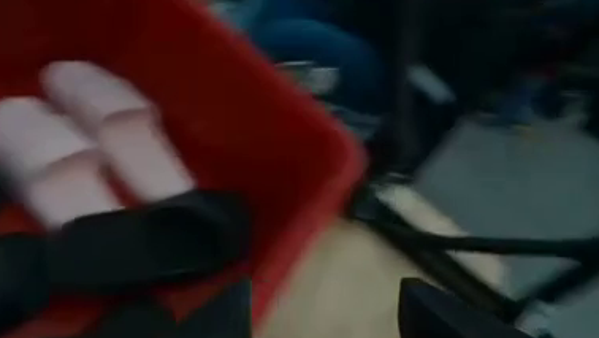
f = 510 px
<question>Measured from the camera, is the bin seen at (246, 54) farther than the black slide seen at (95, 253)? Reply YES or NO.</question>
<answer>YES</answer>
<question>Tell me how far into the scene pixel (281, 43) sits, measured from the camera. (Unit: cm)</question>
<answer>187.7 cm</answer>
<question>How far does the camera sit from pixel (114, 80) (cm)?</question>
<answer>69.6 cm</answer>
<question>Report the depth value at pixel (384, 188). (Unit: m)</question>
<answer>0.943 m</answer>
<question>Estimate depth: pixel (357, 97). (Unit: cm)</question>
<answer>195.9 cm</answer>
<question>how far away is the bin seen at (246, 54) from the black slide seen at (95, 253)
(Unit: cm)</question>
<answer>30.0 cm</answer>
